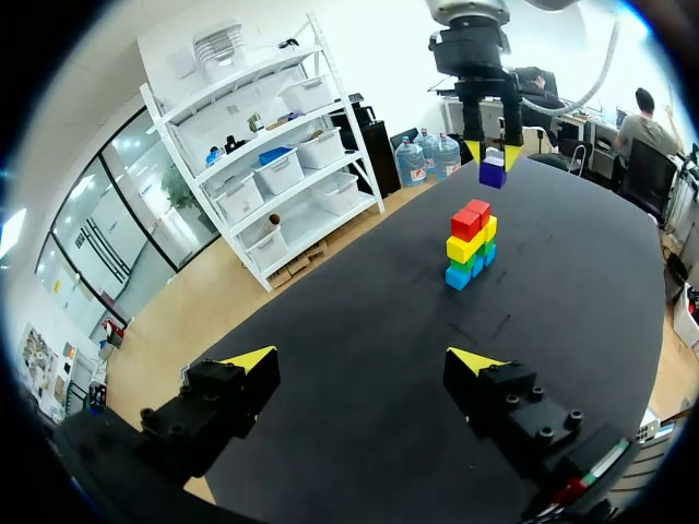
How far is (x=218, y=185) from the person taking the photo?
1420 millimetres

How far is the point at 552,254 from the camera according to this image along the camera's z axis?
0.317 m

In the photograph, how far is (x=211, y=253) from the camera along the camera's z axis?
7.916 ft

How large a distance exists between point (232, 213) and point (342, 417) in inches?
53.04

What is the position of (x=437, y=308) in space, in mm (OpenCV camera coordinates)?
(118, 63, 334)

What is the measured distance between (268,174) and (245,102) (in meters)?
0.729

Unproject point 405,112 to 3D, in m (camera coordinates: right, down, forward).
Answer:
(0.487, -1.633, 2.011)

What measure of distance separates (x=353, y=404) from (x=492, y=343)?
205 mm

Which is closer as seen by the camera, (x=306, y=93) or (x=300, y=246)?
(x=306, y=93)

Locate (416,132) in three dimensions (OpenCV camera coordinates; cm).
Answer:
(62.2, -147.1, 215.9)

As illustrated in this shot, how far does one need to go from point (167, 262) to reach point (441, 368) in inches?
129.83

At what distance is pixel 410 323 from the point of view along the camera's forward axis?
0.330 meters

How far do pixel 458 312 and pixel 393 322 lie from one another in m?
0.099

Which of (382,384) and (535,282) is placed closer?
(382,384)

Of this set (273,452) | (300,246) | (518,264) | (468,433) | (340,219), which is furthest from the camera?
(340,219)

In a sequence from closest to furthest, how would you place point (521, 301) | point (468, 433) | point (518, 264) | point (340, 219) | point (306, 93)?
point (468, 433)
point (521, 301)
point (518, 264)
point (306, 93)
point (340, 219)

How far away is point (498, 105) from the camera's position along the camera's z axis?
1511 millimetres

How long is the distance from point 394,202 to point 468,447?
76.09 inches

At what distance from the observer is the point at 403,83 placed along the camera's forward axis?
1.808m

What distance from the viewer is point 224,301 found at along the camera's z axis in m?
1.687

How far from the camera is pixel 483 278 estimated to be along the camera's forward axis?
13.42 inches

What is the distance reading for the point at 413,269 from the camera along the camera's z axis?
0.404 meters

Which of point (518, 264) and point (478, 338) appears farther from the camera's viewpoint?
point (518, 264)
